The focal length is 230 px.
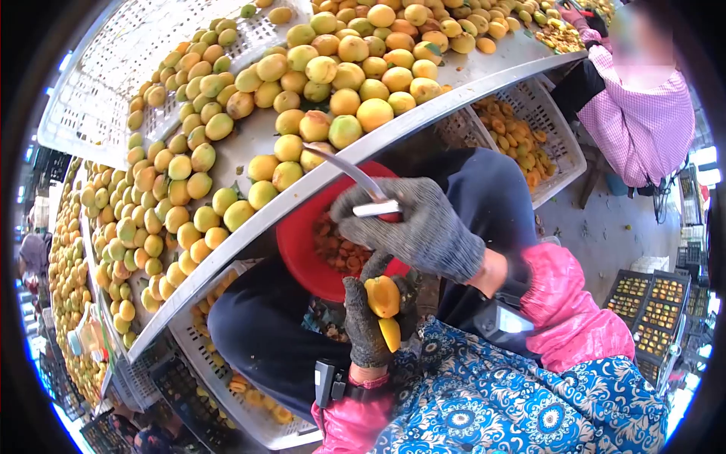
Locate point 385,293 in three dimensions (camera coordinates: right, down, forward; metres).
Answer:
(0.016, 0.060, 0.266)

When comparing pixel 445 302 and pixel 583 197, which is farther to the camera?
pixel 583 197

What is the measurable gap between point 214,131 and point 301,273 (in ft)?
1.116

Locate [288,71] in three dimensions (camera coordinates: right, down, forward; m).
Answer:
(-0.131, -0.267, 0.277)

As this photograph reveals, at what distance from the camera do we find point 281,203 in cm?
27.0

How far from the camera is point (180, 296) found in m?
0.268

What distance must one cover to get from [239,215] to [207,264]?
0.087 metres

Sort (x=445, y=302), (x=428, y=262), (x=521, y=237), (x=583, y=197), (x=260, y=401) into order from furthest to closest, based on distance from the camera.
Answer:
(x=583, y=197), (x=260, y=401), (x=445, y=302), (x=521, y=237), (x=428, y=262)

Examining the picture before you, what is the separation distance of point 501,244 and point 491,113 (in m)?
0.615

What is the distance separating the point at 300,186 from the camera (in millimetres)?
272

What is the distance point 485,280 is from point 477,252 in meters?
0.033

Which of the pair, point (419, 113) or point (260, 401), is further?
point (260, 401)

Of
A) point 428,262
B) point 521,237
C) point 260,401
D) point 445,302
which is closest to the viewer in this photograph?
point 428,262

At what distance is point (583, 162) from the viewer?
17.85 inches

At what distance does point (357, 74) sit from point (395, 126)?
11.1cm

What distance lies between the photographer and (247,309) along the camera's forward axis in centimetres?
26.6

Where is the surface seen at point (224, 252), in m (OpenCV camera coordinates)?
(-0.201, 0.015, 0.273)

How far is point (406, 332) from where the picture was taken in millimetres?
271

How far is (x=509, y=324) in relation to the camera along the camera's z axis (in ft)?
0.581

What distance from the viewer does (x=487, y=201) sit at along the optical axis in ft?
0.851

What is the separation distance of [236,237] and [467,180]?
311mm

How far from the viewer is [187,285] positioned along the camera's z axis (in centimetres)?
27.2
